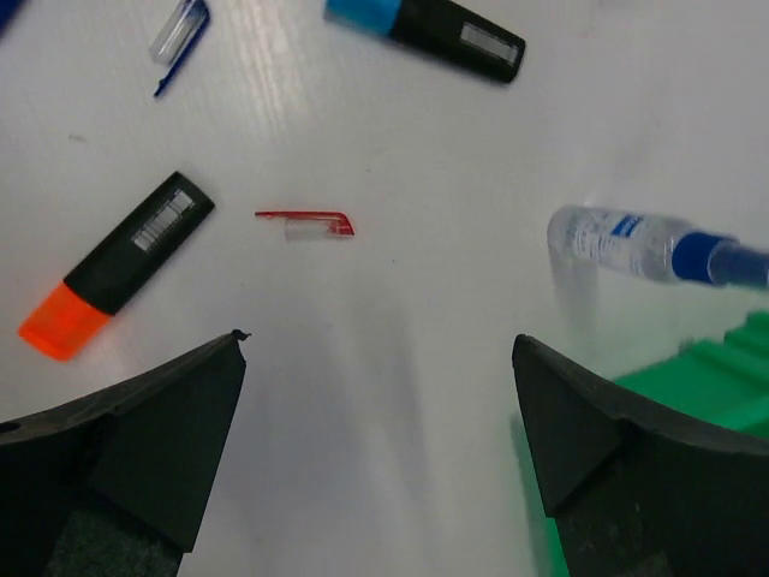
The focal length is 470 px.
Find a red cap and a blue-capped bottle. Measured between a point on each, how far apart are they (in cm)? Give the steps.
Red cap: pixel (60, 327), depth ≈ 21.6 cm
Blue-capped bottle: pixel (663, 249), depth ≈ 20.8 cm
Gap across the image ≈ 27.6 cm
Depth gap = 21.6 - 20.8 = 0.8 cm
Total distance = sqrt(gap across the image^2 + depth gap^2) = sqrt(27.6^2 + 0.8^2) = 27.6 cm
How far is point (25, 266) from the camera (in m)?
0.219
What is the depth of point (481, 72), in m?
0.247
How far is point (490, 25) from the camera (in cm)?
23.6
